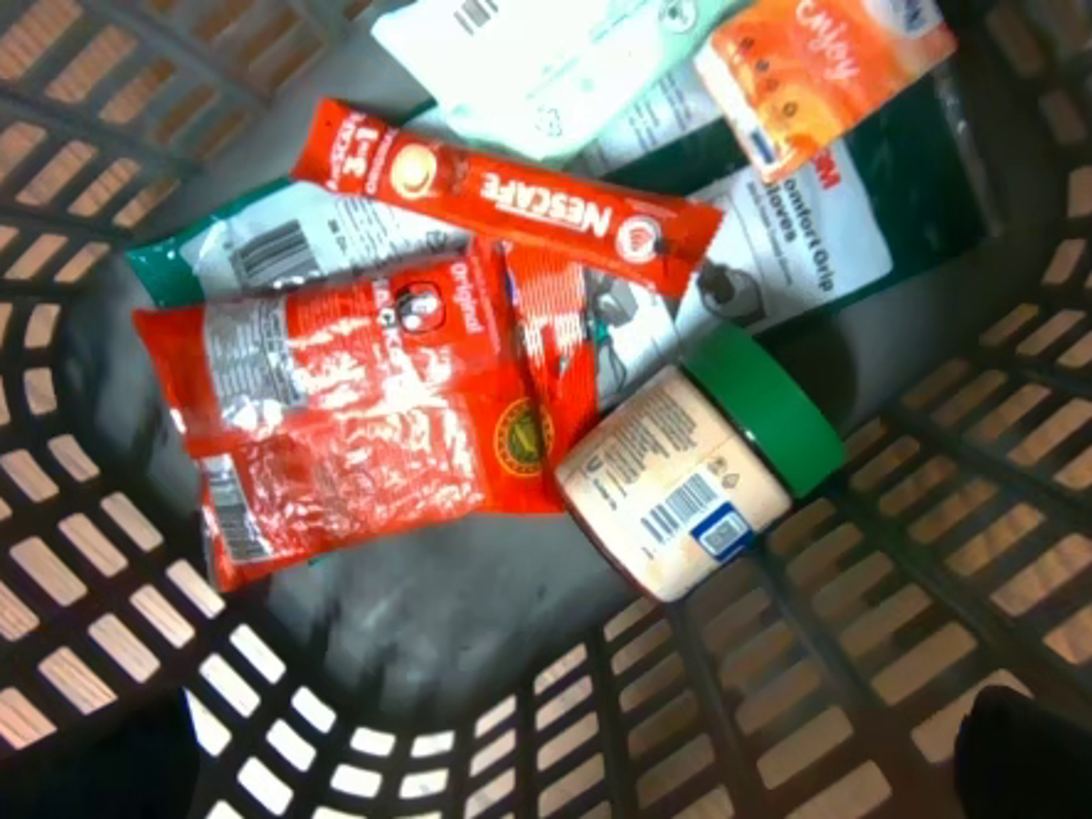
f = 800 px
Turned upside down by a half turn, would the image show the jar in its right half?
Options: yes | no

no

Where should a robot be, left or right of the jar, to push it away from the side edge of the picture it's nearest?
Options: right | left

right

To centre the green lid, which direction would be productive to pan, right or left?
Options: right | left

right

